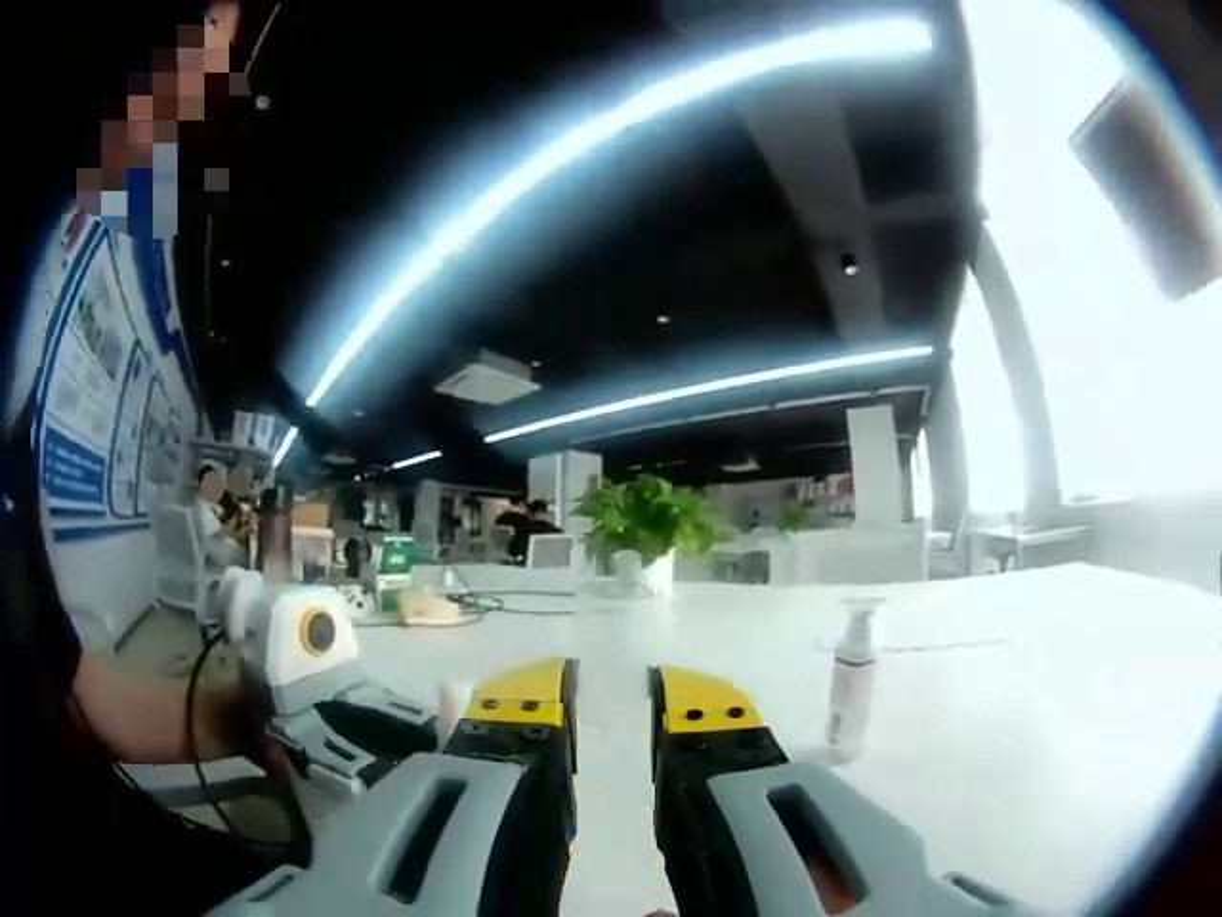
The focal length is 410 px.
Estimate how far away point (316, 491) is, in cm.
462.8
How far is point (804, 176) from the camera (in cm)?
172.1
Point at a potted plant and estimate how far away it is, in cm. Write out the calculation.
Location: (652, 516)
Edge pixels: (592, 489), (693, 551)
Apparent span = √((693 - 592)² + (551 - 489)²) = 119 px
Real span ≈ 29.3 cm
Depth = focal length × real span / apparent span = 410 × 29.3 / 119 = 100.9 cm
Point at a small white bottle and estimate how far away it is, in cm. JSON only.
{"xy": [854, 650], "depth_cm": 22.5}
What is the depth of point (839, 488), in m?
5.098
